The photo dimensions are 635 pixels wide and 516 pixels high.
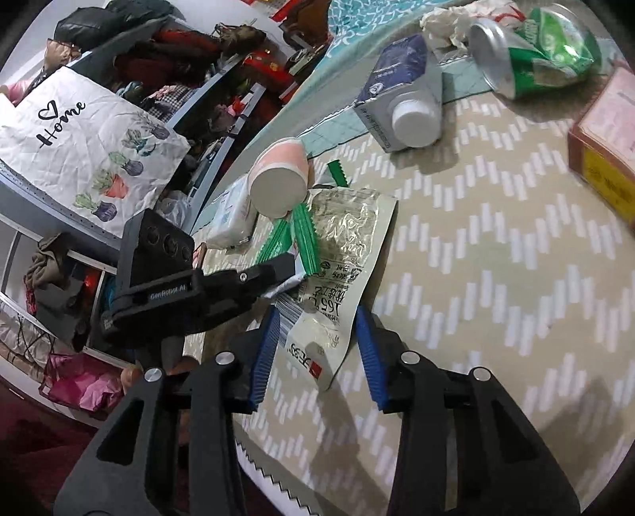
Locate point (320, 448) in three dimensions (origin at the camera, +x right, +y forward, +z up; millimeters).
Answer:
(2, 103, -105)

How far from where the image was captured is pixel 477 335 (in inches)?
3.13

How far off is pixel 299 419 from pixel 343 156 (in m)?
0.213

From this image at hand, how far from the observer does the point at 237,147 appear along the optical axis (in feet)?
4.522

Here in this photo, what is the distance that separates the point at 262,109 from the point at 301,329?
6.699 feet

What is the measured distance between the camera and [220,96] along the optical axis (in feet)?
4.772

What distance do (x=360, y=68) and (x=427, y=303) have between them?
0.419 meters

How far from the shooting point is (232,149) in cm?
133.8

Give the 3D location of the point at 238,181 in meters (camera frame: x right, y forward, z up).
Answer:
(-0.107, 0.308, 0.100)

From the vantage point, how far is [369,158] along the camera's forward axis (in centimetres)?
18.4

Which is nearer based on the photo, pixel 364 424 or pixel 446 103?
pixel 364 424

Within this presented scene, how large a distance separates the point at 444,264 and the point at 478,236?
0.85 inches

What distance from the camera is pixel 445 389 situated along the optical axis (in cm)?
6.2

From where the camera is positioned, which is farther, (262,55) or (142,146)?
(262,55)

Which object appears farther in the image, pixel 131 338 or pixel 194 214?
pixel 194 214

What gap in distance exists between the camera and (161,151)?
3.082ft

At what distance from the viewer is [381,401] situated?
0.066 metres

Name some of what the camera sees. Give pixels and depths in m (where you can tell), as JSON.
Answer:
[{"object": "crushed green can", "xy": [532, 55]}, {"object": "round table", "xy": [495, 246], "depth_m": 0.087}, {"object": "white bag", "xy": [87, 146]}]
